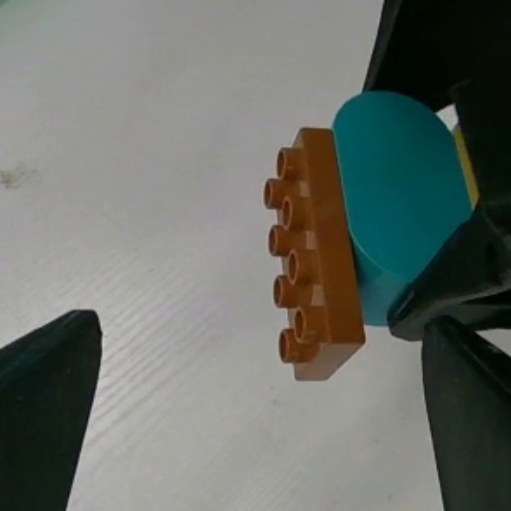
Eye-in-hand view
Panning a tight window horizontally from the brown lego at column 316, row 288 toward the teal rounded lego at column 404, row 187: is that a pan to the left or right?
Right.
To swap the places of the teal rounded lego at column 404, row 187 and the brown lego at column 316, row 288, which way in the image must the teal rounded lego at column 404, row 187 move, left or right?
Left.
